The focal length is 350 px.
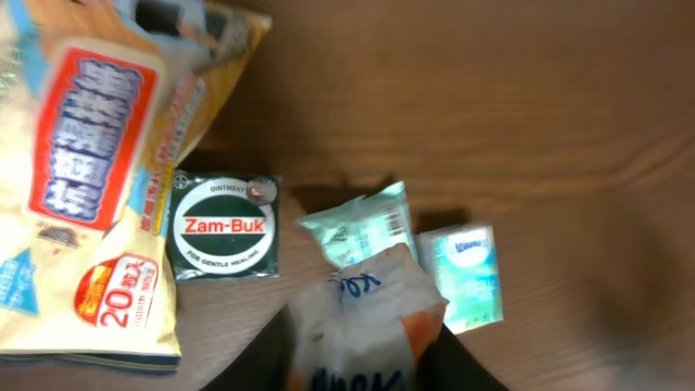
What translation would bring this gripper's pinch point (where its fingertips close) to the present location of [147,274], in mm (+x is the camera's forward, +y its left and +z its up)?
(72, 96, -4)

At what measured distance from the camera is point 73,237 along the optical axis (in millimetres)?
162

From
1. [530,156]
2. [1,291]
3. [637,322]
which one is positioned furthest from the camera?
[637,322]

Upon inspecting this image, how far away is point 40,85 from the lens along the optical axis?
16.3 cm

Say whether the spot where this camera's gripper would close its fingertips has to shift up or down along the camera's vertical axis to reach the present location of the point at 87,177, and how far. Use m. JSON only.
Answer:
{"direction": "up", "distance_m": 0.042}

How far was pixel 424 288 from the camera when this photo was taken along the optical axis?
81 mm

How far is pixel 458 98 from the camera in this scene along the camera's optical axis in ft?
0.945

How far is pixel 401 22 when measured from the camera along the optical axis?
272 mm

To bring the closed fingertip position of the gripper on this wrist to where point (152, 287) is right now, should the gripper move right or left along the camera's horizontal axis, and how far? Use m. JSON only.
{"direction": "left", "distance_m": 0.094}

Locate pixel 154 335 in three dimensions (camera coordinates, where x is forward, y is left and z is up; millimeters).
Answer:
(175, 97, -69)

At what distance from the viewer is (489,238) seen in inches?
10.30

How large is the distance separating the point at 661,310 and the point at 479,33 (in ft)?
1.151

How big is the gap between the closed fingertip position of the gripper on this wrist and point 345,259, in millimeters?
116

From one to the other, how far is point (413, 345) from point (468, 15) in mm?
300

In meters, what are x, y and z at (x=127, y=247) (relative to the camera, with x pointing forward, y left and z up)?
(0.166, 0.105, -0.024)

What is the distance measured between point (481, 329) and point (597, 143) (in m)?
0.218

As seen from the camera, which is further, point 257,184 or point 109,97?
point 257,184

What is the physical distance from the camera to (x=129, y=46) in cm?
16.8

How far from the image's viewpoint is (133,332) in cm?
17.0

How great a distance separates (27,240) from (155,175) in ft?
0.203

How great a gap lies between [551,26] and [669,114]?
188 millimetres

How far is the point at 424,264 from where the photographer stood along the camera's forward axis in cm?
25.4

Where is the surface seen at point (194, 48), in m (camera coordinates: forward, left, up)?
(0.177, 0.078, 0.075)

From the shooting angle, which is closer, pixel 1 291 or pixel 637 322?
pixel 1 291

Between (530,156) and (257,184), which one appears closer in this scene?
(257,184)

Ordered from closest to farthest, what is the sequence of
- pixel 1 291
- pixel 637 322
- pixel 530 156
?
pixel 1 291
pixel 530 156
pixel 637 322

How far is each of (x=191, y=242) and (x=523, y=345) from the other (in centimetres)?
28.5
